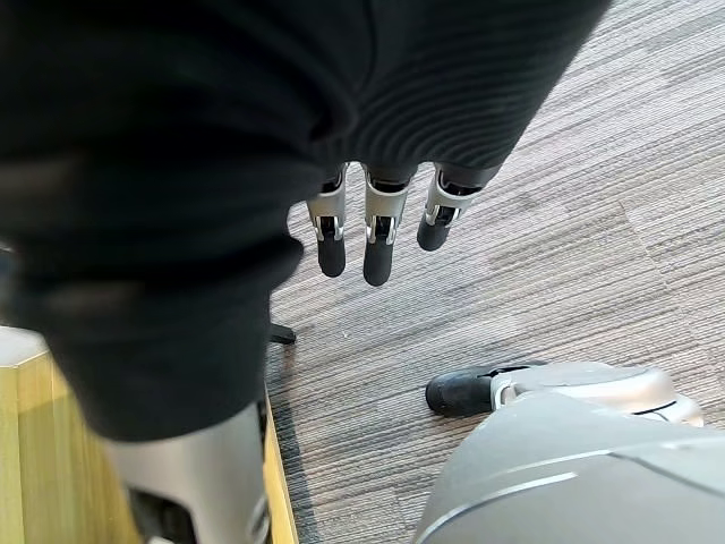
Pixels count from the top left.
Q: camera to the spot at pixel (675, 40) distance pls
(A) 0.51 m (B) 0.73 m
A: A
Q: camera to the spot at pixel (566, 130) distance pls
(A) 0.86 m (B) 0.54 m (C) 2.23 m (D) 1.39 m
A: B
Q: camera to the spot at pixel (488, 167) distance pls
(A) 0.44 m (B) 0.10 m (C) 0.21 m (D) 0.94 m
A: B
Q: camera to the spot at pixel (448, 150) distance pls
(A) 0.04 m (B) 0.08 m
A: B
Q: camera to the spot at pixel (387, 374) distance pls
(A) 0.55 m (B) 0.08 m (C) 0.29 m (D) 0.16 m
A: A
Q: camera to the spot at pixel (250, 485) distance pls
(A) 0.13 m (B) 0.27 m (C) 0.06 m (D) 0.57 m
A: C
